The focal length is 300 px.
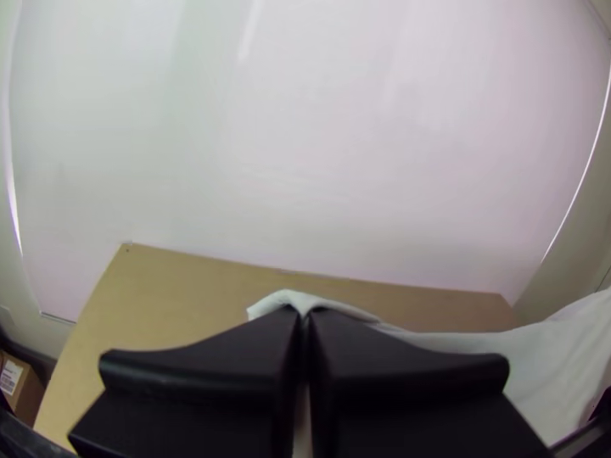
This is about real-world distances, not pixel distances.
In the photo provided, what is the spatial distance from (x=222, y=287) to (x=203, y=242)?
12.8 centimetres

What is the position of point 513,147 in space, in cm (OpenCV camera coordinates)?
(57.1, -22.7, 63.3)

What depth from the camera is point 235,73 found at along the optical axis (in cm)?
49.2

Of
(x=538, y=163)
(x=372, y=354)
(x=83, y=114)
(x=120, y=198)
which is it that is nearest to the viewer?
(x=372, y=354)

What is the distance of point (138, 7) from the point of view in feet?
1.256

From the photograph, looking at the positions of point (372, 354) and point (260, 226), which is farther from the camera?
point (260, 226)

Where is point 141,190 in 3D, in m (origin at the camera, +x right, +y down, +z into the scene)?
(-0.363, -0.087, 0.574)

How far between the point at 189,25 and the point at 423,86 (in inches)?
19.39

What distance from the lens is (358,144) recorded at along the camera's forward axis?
23.39 inches

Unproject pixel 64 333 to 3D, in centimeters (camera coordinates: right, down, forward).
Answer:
(-84.4, 36.6, 71.9)

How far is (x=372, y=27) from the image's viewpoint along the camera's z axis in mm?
472

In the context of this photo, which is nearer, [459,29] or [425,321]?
[459,29]

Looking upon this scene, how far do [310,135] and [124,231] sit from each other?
0.489 meters

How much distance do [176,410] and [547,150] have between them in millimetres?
1019

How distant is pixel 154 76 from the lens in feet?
1.527

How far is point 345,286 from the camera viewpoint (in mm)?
726

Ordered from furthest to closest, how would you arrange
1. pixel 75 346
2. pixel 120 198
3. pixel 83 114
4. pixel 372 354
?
pixel 120 198, pixel 83 114, pixel 75 346, pixel 372 354

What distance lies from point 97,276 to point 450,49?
105.7 centimetres

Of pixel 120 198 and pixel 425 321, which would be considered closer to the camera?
pixel 120 198

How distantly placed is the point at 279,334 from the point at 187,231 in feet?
2.066

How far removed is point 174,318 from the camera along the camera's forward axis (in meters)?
0.483

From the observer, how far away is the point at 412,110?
56.8 centimetres

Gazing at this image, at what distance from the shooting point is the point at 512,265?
2.825 ft
